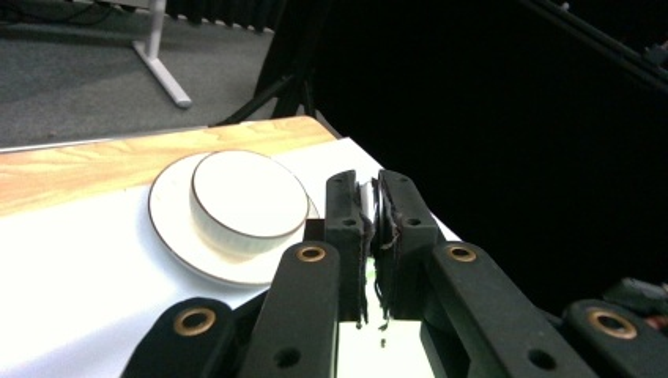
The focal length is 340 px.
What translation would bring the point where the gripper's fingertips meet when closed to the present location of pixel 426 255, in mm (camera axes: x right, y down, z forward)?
(12, 8, -35)

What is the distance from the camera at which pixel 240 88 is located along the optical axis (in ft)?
6.080

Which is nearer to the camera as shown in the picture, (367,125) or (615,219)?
(615,219)

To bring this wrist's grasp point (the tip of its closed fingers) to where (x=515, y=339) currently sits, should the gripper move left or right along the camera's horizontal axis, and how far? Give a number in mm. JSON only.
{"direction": "right", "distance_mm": 17}

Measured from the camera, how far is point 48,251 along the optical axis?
0.914 feet

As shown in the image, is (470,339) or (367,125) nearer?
(470,339)

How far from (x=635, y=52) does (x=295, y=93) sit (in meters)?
1.165

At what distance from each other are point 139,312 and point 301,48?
1.344 meters

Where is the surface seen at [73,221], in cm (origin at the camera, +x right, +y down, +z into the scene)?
(-23.5, 2.9, 30.6)

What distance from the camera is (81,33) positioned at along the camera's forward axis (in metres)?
1.593

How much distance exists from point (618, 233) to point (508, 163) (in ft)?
1.139

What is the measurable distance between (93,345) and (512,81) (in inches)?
45.55

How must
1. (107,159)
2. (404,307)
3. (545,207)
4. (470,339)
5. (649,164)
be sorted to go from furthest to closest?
(545,207) > (649,164) > (107,159) > (404,307) > (470,339)

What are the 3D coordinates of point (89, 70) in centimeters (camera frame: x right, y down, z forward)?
(-104.3, -50.8, 144.3)

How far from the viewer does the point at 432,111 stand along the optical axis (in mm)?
1210

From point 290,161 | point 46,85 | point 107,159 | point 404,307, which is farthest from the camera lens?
point 46,85

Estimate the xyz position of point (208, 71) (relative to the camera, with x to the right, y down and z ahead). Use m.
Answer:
(-0.677, -0.636, 1.841)

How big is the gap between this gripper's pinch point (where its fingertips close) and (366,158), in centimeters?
51.7

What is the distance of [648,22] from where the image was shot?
86.5 cm

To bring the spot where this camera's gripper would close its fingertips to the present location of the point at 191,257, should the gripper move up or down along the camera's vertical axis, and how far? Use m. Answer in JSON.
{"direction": "down", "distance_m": 0.052}

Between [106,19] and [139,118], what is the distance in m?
0.826

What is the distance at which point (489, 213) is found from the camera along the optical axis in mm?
1157

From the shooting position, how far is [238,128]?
553 millimetres

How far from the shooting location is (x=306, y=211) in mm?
346

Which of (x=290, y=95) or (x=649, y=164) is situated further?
(x=290, y=95)

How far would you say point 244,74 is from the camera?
1989 millimetres

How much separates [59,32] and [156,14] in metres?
0.455
